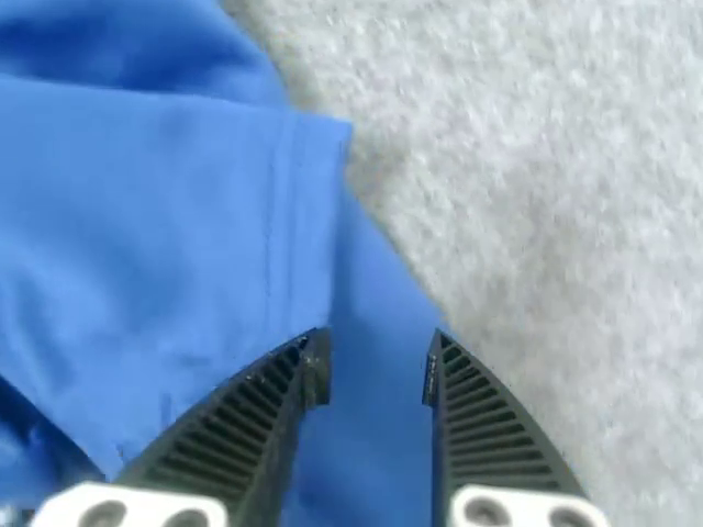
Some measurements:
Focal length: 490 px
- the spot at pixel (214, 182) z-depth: 0.13 metres.
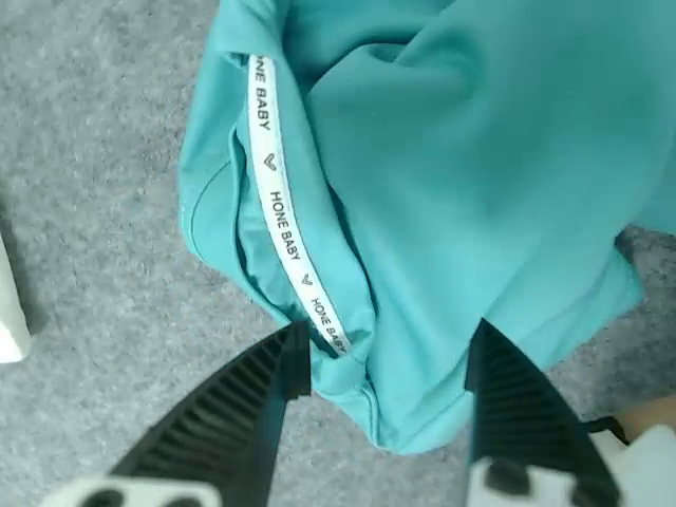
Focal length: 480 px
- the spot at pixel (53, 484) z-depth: 0.26 metres.
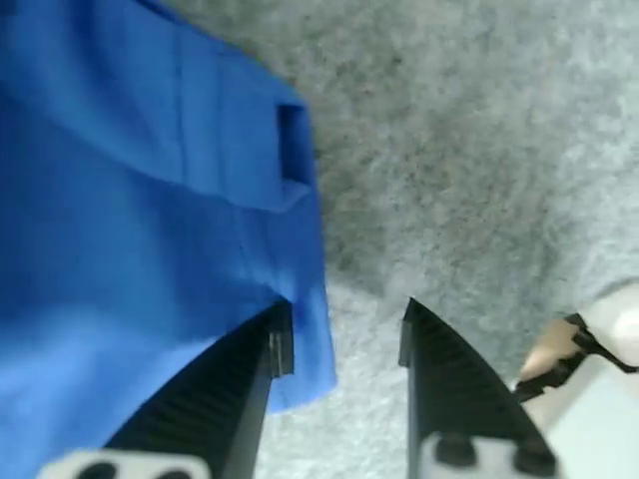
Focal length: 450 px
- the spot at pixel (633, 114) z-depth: 0.13 metres.
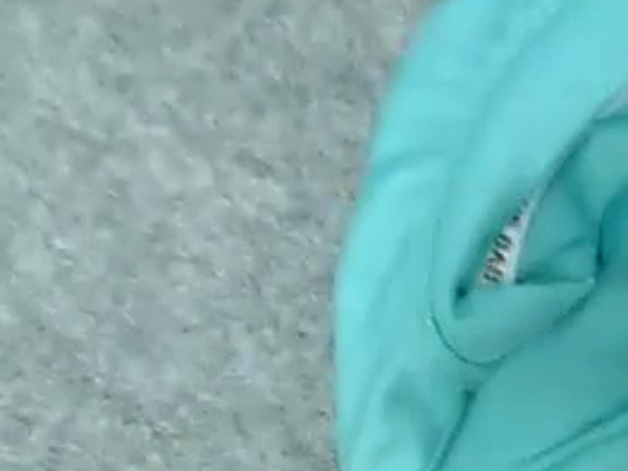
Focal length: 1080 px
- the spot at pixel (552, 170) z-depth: 0.22 metres.
